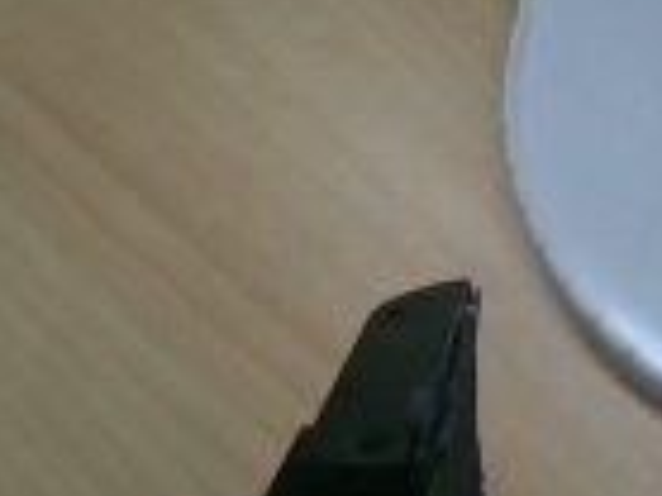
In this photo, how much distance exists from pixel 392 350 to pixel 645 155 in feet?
0.471

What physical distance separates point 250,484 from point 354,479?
0.526 feet

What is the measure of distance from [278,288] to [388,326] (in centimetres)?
15.2

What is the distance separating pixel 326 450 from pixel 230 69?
0.692 ft

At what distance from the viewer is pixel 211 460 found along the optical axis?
23.5 centimetres

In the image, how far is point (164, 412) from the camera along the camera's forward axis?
243 mm

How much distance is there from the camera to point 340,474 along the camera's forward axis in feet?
0.244

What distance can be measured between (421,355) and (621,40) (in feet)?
0.538

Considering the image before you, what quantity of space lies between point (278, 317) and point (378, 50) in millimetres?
73

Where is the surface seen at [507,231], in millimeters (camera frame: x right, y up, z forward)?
(40, 4, 234)

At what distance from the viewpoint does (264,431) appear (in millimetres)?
233

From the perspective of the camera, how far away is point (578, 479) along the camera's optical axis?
206 mm

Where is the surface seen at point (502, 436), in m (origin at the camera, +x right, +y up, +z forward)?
(0.036, -0.040, 0.215)

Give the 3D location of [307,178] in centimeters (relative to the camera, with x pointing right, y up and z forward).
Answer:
(-0.4, 1.6, 25.7)

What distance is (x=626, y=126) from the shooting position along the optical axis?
0.222 meters

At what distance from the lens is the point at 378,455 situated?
75 millimetres

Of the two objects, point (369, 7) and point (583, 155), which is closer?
point (583, 155)

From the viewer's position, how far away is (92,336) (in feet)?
0.845

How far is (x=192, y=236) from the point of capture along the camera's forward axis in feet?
0.853
